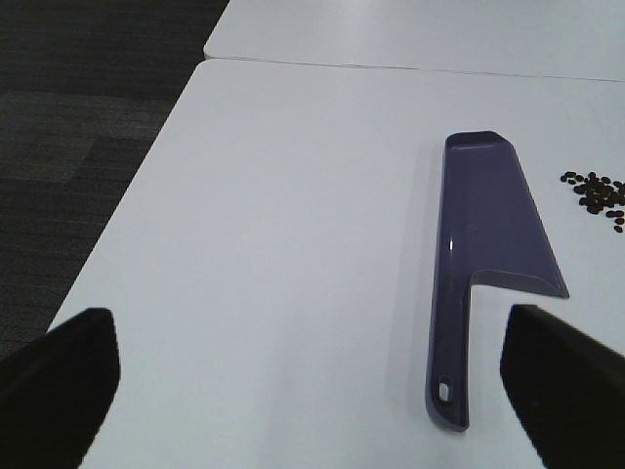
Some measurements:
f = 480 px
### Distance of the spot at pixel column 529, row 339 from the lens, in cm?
11 centimetres

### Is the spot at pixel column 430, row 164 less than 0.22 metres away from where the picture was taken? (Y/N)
N

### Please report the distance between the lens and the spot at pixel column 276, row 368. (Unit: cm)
33 centimetres

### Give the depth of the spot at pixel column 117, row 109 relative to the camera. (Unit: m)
1.63 metres

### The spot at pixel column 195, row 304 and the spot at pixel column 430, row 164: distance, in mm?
248 millimetres

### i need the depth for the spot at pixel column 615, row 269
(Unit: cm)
37 centimetres

